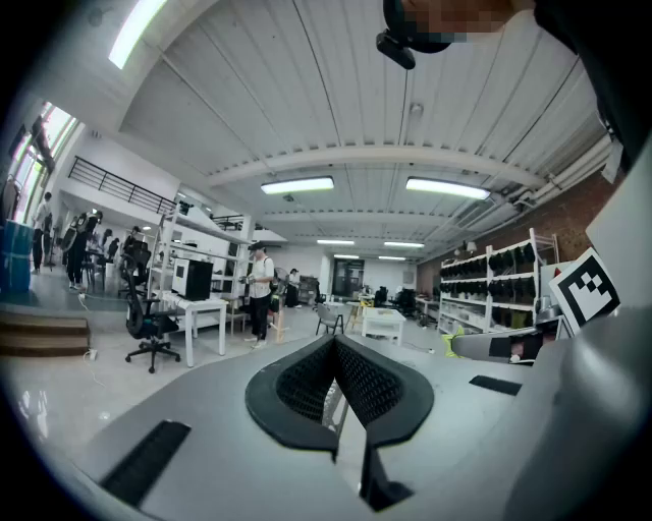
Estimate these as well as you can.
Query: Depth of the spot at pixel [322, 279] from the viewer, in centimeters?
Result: ~525.9 centimeters
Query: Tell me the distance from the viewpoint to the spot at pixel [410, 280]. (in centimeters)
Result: ~535.5 centimeters
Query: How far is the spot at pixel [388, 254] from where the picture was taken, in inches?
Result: ~206.2 inches
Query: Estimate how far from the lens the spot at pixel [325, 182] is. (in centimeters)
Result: ~197.3 centimeters
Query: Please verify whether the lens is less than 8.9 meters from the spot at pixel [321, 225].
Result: yes
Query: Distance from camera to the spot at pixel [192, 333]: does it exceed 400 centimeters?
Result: no
